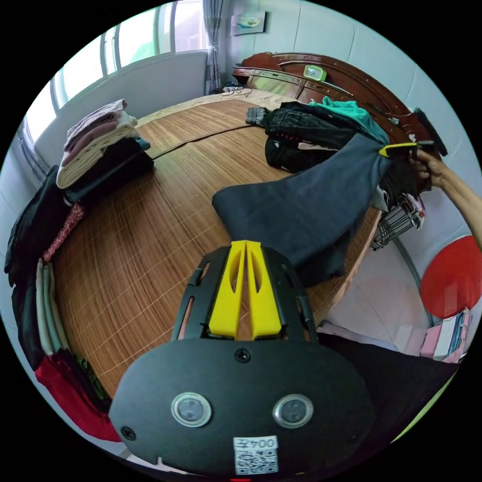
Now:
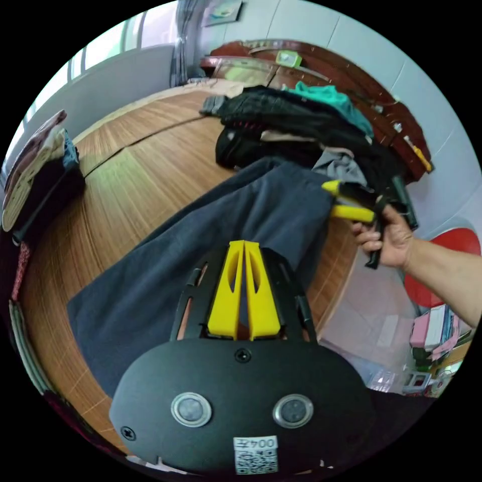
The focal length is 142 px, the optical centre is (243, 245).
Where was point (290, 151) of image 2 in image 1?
[320, 158]
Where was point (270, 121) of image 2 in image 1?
[304, 134]
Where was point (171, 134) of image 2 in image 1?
[226, 137]
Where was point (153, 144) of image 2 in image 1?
[214, 143]
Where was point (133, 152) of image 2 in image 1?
[197, 147]
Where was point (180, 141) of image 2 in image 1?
[235, 144]
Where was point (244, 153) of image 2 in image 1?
[287, 158]
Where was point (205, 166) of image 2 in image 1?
[260, 165]
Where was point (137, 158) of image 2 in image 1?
[203, 152]
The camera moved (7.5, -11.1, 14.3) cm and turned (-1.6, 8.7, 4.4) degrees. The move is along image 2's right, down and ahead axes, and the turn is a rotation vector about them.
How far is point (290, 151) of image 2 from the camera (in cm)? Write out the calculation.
In image 1: (320, 158)
Lens distortion: too large to triangulate
Depth by eye ≈ 44.2 cm
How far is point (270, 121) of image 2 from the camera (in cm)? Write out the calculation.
In image 1: (304, 134)
Lens distortion: too large to triangulate
Depth by eye ≈ 39.8 cm
